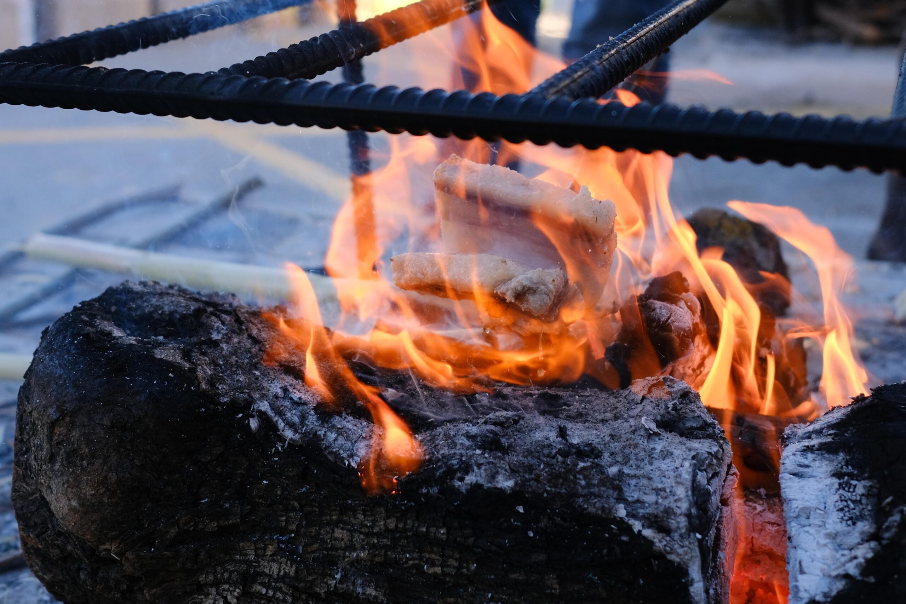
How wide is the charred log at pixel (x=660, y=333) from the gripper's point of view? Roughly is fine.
5 centimetres
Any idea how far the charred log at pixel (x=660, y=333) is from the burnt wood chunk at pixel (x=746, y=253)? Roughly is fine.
Somewhere around 14 centimetres.
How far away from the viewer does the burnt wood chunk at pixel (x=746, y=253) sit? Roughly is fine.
About 52 centimetres from the camera.
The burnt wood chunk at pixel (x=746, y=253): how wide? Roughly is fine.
7 centimetres wide.
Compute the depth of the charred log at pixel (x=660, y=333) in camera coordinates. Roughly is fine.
40 centimetres or so.
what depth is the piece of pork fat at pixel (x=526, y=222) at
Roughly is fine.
About 39 centimetres from the camera.
